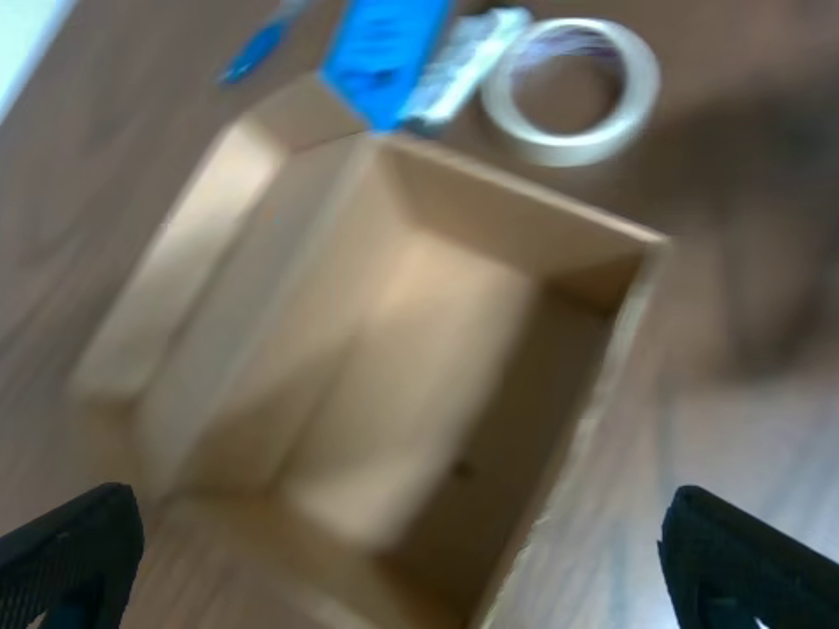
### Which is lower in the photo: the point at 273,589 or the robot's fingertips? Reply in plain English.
In the photo, the point at 273,589 appears lower than the robot's fingertips.

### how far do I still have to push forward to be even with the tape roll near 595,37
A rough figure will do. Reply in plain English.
Along the gripper's pointing direction, the tape roll near 595,37 lies ahead of the fingertips by 34 centimeters.

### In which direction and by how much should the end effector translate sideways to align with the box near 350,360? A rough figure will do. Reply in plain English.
Centering the tool tip on the box near 350,360 calls for a sideways translation of 3 centimeters to the left.

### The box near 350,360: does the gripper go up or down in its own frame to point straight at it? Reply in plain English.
To aim directly at the box near 350,360, the end effector must shift, in its own frame, down.

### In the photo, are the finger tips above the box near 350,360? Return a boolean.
False.

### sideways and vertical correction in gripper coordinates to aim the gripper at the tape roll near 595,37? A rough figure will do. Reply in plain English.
In the gripper frame, pointing the fingers straight at the tape roll near 595,37 calls for a shift of 13 centimeters to the right and 7 centimeters up.

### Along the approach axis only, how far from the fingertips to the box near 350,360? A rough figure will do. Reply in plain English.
Moving straight along its axis, the tool tip reaches the level of the box near 350,360 after 23 centimeters.

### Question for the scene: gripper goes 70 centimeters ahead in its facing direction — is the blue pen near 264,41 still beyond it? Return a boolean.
False

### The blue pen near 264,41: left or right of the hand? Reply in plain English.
To grasp the blue pen near 264,41, the jaws have to slide left.

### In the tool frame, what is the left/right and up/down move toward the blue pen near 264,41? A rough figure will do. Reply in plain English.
The in-plane displacement from the gripper axis to the blue pen near 264,41 amounts to 10 centimeters to the left and 7 centimeters up.

